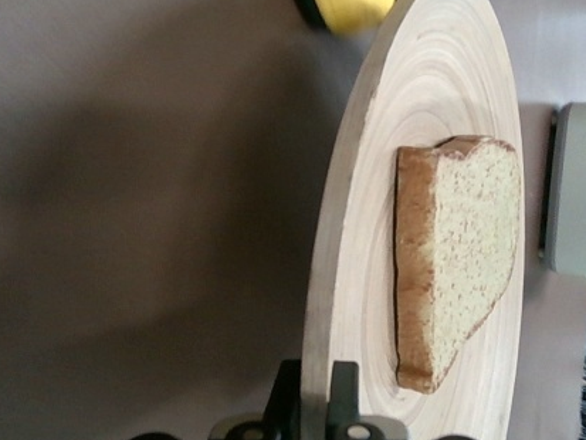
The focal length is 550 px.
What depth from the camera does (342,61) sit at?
0.298 m

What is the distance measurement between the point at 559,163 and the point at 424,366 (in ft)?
1.956

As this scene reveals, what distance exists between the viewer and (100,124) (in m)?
0.187

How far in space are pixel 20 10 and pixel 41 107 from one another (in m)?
0.027

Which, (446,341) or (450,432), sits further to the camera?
(450,432)

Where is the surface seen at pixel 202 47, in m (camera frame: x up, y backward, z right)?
(0.067, -0.217, -0.035)

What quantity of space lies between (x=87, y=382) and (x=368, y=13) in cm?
20.9

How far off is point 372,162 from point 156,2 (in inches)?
3.88

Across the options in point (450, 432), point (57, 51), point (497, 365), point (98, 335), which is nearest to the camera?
point (57, 51)

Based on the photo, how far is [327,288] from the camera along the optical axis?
0.143 m

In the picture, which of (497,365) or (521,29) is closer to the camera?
(497,365)

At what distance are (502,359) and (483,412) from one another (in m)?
0.037

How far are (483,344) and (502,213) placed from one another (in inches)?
3.49

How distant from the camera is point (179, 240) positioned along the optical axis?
220 millimetres

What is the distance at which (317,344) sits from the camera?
14.1 centimetres

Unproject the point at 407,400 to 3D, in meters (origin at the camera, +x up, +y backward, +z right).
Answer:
(-0.088, -0.265, 0.056)

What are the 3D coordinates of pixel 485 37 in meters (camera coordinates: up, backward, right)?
(0.095, -0.276, 0.101)

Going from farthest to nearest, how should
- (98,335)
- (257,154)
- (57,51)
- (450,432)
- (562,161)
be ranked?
1. (562,161)
2. (450,432)
3. (257,154)
4. (98,335)
5. (57,51)

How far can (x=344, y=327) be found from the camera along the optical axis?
0.192m

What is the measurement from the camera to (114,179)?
194 mm

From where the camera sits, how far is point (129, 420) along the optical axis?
0.690ft

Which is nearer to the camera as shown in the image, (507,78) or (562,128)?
(507,78)

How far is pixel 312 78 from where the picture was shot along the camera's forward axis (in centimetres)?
27.8
